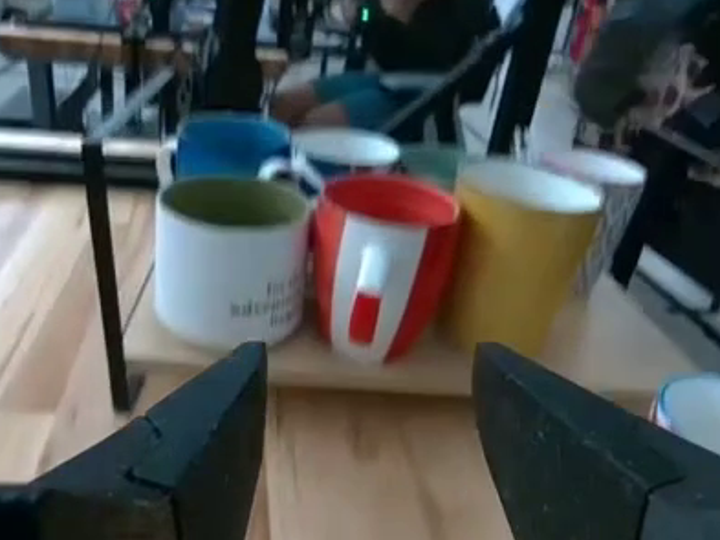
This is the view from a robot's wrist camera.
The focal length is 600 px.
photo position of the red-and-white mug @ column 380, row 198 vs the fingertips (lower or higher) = higher
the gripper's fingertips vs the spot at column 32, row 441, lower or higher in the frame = higher
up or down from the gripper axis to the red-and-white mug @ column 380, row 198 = down
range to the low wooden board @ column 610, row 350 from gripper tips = 38.9 cm
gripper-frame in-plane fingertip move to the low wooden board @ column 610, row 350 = right 20.2 cm and down 15.3 cm
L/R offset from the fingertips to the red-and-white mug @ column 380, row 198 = right 2.6 cm
